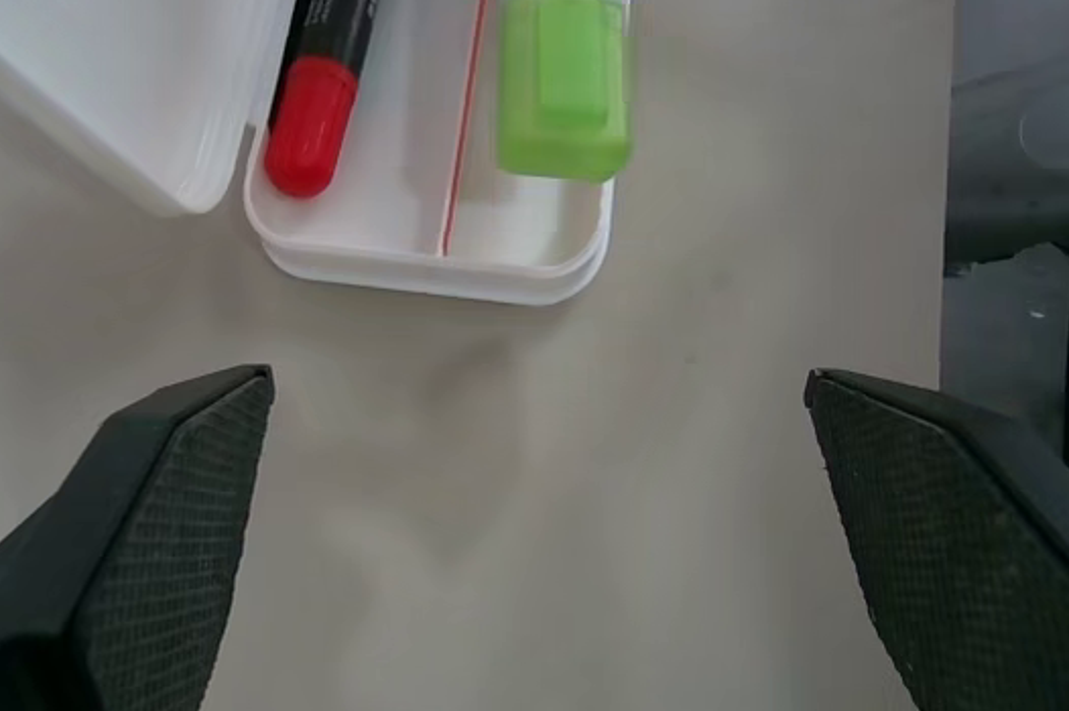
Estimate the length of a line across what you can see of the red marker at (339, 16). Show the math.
Real size ≈ 1.8 cm
Endpoints: (297, 6), (372, 24)
Size in the image = √((372 - 297)² + (24 - 6)²) = 77 px
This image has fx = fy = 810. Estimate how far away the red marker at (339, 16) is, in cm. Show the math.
Depth = focal length · real size / size in the image = 810 · 1.8 / 77 = 18.9 cm
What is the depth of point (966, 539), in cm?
7.0
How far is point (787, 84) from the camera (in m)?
0.216
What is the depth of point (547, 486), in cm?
18.4
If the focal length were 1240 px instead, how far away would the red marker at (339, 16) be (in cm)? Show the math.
Depth = focal length · real size / size in the image = 1240 · 1.8 / 77 = 29.0 cm
